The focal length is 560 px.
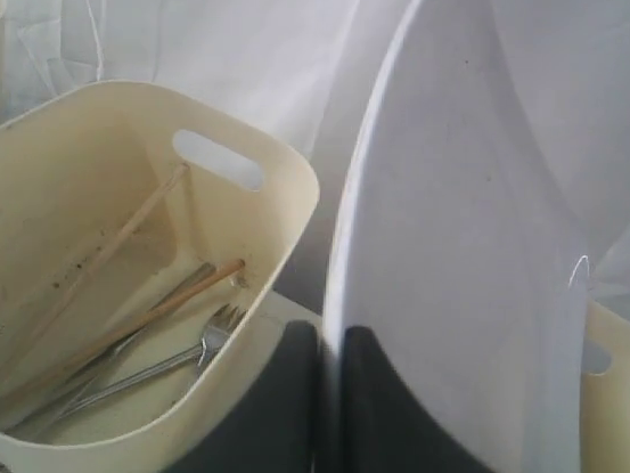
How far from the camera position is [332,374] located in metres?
0.098

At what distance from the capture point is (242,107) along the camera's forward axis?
1.595 ft

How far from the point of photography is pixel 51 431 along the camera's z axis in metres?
0.364

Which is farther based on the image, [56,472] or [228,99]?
[228,99]

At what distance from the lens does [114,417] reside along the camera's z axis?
379 millimetres

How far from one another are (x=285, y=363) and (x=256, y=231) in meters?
0.350

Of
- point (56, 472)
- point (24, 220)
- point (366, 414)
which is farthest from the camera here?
point (24, 220)

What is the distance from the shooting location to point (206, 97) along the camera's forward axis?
1.632 feet

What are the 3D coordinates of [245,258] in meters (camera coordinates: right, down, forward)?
(-0.058, 0.018, 0.470)

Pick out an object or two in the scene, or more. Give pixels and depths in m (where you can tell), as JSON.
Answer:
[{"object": "triangle bin", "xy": [71, 169], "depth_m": 0.395}, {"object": "steel fork", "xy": [183, 355], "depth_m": 0.423}, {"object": "large white plate", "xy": [457, 249]}]

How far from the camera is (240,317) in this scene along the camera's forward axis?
45.9 cm

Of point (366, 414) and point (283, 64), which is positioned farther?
point (283, 64)

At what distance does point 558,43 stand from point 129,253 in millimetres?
361

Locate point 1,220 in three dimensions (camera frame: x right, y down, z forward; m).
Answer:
(-0.193, -0.010, 0.355)

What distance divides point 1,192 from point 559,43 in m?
0.356

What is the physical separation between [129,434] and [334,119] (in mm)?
292

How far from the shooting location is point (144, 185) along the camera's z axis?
1.502 ft

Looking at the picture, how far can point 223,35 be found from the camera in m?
0.455
